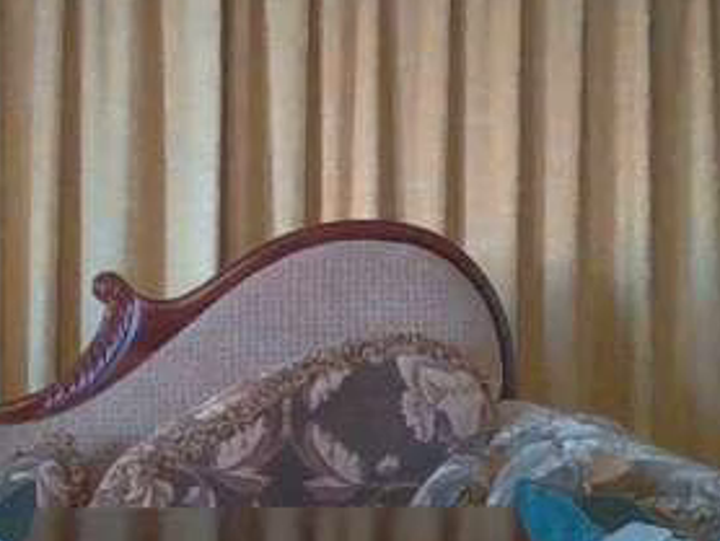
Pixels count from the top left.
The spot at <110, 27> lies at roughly 97.1 in from the camera.
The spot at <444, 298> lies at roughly 80.5 in from the camera.
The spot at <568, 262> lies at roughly 107.9 in from the camera.
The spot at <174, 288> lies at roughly 98.3 in from the camera.
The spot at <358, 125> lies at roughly 103.6 in from the camera.
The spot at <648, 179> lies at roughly 108.9 in from the camera.
